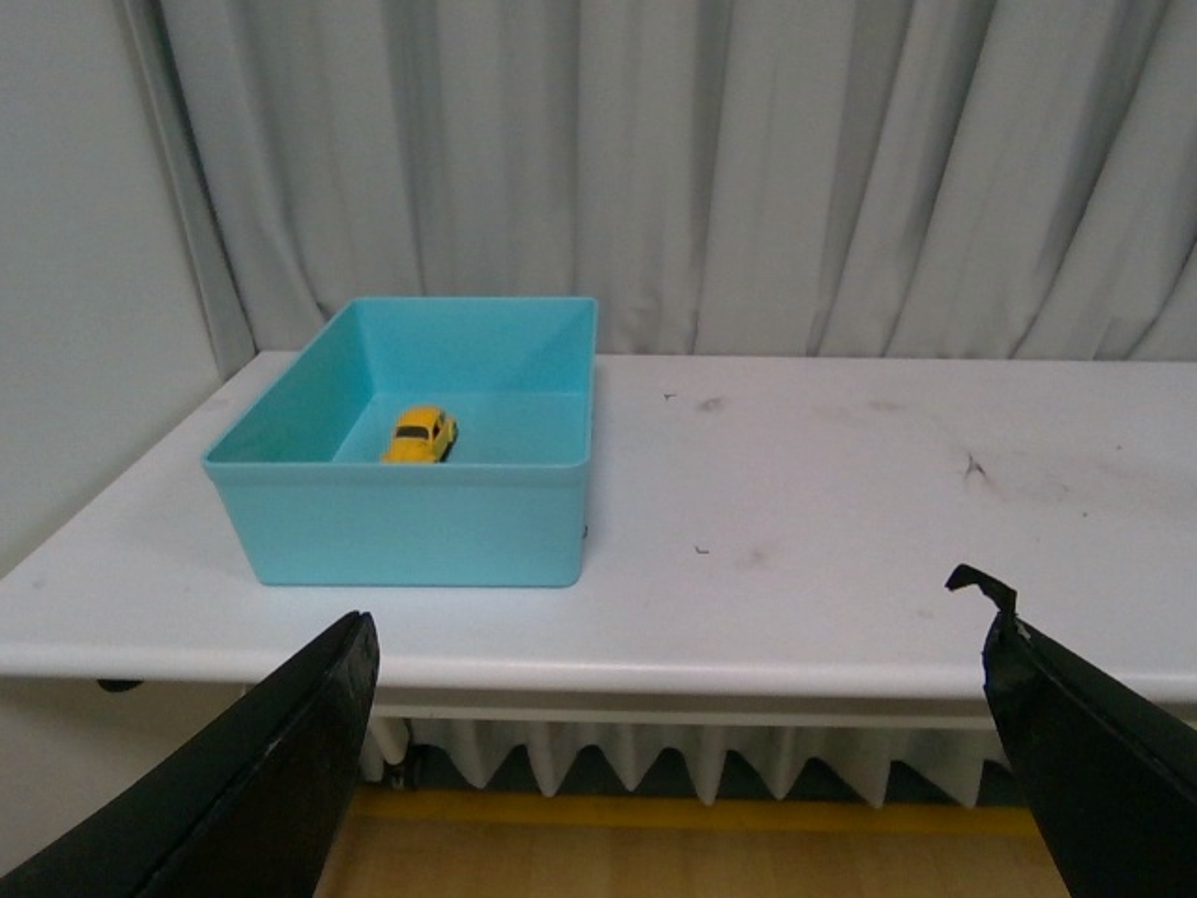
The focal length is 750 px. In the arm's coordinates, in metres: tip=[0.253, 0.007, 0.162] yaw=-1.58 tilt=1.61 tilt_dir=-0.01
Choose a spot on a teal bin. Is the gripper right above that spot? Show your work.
Teal bin: at (483, 532)
Going straight down, the gripper lands: below the image
Error right in the image ≈ -0.077 m
Error up in the image ≈ 0.316 m
Image right, in the arm's axes = (cos(yaw), sin(yaw)) = (cos(-1.58), sin(-1.58)) = (-0.009, -1.000)
Image up, in the arm's axes = (-sin(yaw), cos(yaw)) = (1.000, -0.009)
Move = error right × image right + error up × image up = -0.077 × (-0.009, -1.000) + 0.316 × (1.000, -0.009) = (0.317, 0.074) m
Goal = tip + move = (0.253, 0.007) + (0.317, 0.074) = (0.570, 0.081) m
Length of the move = √(0.317² + 0.074²) = 0.326 m
Lined up (within 0.02 m)? 0.326 ≥ 0.02, so no
